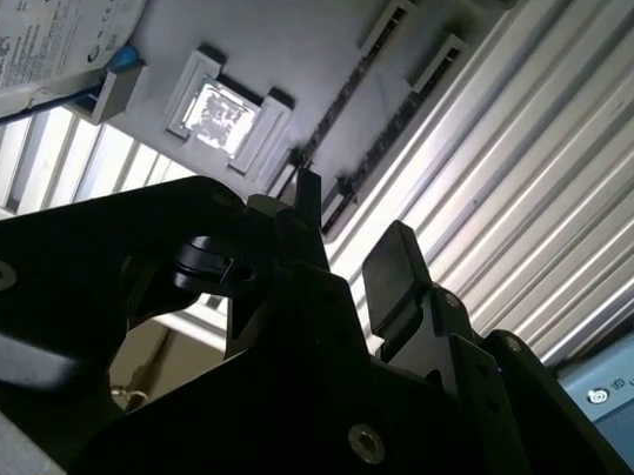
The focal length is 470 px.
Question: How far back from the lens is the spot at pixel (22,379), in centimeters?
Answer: The spot at pixel (22,379) sits about 6.3cm away.

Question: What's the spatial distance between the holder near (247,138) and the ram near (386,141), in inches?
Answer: Somewhere around 3.4in.

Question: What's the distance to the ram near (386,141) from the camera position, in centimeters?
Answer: I'd estimate 29.1cm.

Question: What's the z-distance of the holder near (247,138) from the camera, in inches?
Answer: That's 11.2in.

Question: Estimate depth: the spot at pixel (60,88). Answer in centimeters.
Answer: Depth: 22.3cm.

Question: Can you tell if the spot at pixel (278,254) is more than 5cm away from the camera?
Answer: yes

